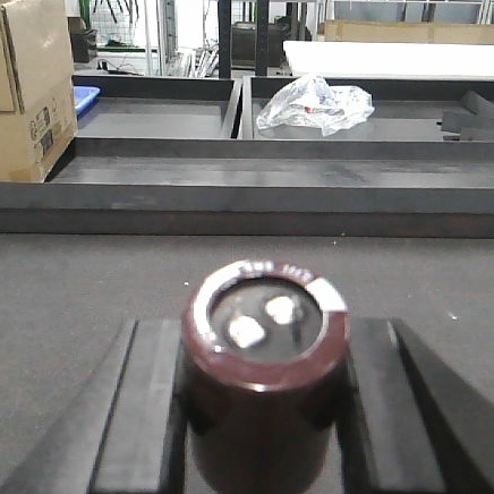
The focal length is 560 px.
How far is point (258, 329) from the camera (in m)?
0.10
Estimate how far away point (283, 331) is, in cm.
10.0
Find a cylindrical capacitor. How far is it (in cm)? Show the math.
Pixel: (265, 332)
Edge pixels: (186, 378), (341, 378)
Size in the image = 341 - 186 = 155 px
Real size ≈ 2.6 cm
Depth = focal length * real size / size in the image = 560 * 2.6 / 155 = 9.4 cm
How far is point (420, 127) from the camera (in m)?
1.47
